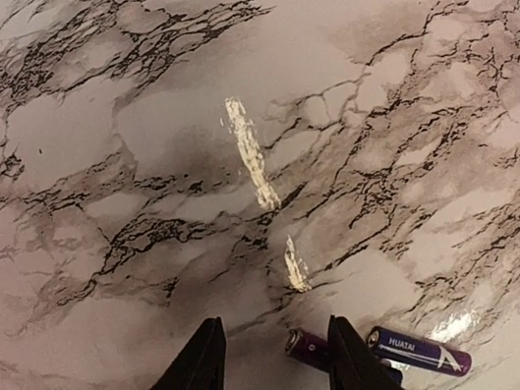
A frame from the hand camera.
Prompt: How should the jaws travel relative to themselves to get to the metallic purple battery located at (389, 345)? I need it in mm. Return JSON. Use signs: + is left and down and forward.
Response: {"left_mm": -38, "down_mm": 8, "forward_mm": -2}

